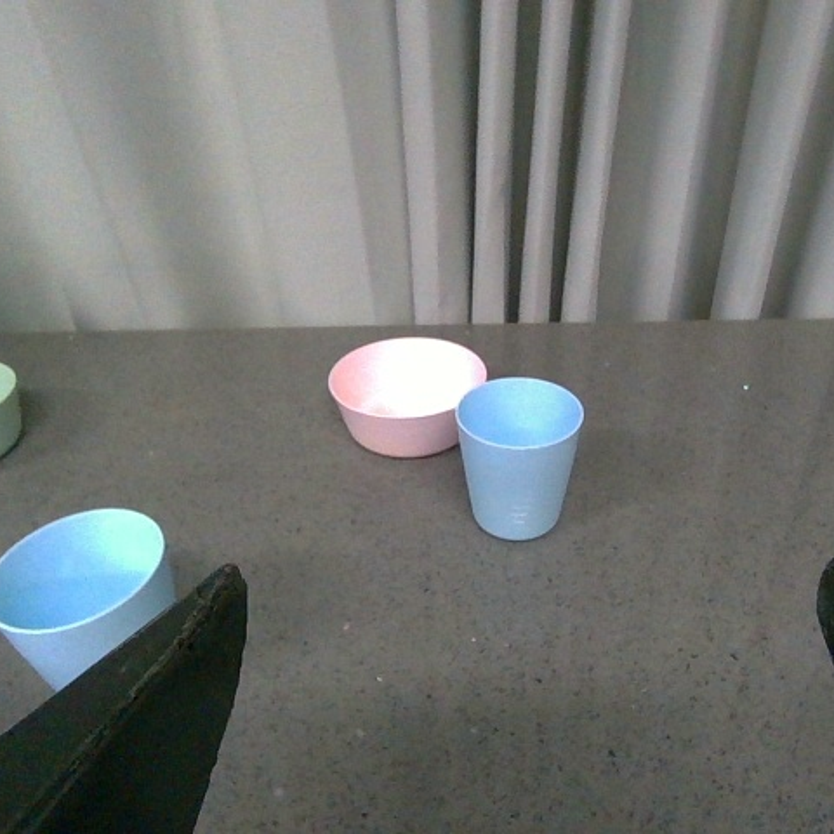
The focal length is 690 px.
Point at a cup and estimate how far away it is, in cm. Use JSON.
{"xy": [516, 421], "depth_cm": 45.5}
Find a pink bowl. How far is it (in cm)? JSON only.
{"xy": [397, 390], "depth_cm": 57.7}
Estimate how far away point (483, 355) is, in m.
0.65
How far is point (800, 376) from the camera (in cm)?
61.3
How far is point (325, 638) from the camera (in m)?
0.38
